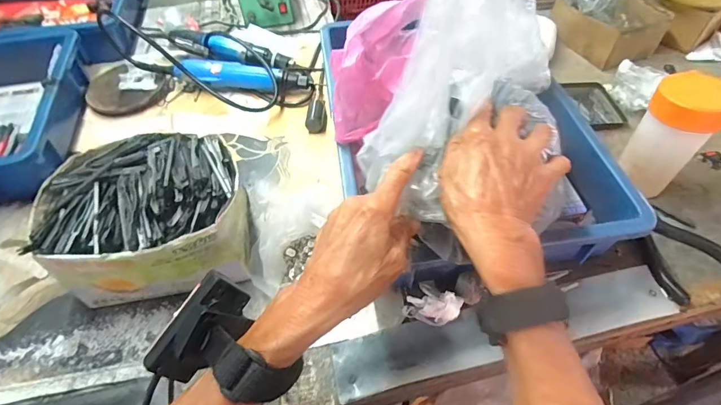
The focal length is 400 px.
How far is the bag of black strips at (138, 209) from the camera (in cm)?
41.0
